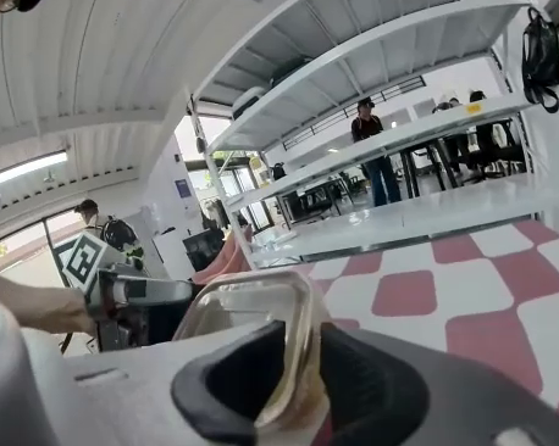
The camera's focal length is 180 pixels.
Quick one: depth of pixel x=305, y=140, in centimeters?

I'd say 759.5 cm.

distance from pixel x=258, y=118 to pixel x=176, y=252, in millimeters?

Roughly 3792 mm.

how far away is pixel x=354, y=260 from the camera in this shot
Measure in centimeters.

32.6 cm from the camera.

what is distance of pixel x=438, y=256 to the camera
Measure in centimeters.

Estimated at 20.6 cm.

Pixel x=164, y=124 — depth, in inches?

101.3 in, roughly.

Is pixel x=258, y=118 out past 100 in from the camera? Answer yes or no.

no

